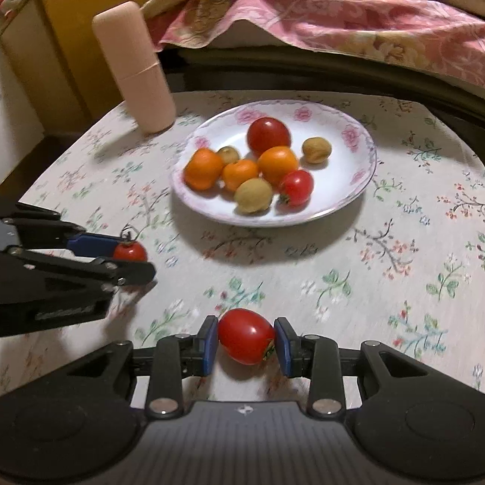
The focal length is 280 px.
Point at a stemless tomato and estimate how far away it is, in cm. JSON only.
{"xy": [246, 335], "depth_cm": 13.0}
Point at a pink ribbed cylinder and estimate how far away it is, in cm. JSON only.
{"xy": [138, 71], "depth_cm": 25.6}
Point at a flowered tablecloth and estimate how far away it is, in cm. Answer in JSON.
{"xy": [409, 283], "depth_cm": 17.3}
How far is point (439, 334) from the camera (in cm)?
14.8
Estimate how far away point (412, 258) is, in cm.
18.3
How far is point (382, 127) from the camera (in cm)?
25.7
